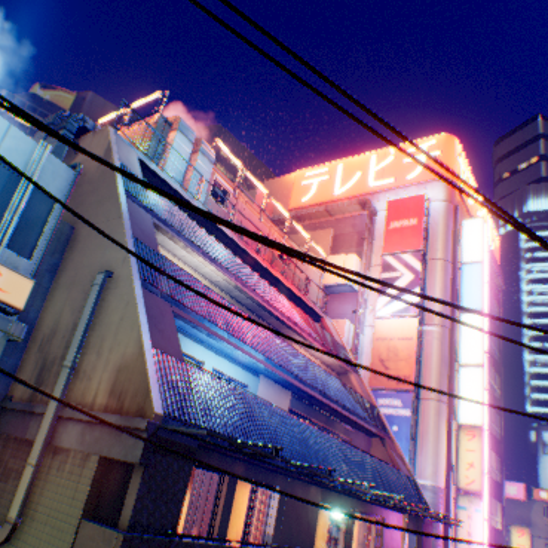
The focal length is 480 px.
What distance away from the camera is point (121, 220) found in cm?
1248

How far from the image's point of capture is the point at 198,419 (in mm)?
9895

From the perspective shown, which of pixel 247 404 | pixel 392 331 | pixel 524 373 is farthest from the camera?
pixel 524 373

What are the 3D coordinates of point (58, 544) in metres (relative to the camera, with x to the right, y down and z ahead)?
(-3.97, 4.96, 8.37)

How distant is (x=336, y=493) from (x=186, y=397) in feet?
31.3

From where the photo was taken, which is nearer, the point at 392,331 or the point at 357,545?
the point at 357,545

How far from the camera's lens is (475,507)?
25597mm

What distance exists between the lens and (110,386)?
9.61 meters

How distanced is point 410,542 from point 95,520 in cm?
2095

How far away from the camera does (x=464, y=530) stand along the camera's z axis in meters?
25.4

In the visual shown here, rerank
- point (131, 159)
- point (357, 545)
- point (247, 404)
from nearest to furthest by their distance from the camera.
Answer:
point (247, 404) → point (131, 159) → point (357, 545)

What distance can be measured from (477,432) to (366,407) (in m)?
8.23

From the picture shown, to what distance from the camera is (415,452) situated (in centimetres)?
2664

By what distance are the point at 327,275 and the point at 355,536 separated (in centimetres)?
1654

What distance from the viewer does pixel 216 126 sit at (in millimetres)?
73822

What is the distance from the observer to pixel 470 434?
89.7 ft

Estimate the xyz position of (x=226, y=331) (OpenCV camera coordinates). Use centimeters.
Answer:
(-146, 171, 1403)

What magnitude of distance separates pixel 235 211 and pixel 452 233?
17341 mm

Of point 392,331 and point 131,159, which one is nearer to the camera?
point 131,159

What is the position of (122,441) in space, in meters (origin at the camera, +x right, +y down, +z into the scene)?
(-2.86, 3.14, 8.66)

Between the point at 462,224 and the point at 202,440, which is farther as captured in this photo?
the point at 462,224

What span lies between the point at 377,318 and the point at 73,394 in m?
23.3

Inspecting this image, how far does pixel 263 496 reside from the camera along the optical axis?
14132 mm
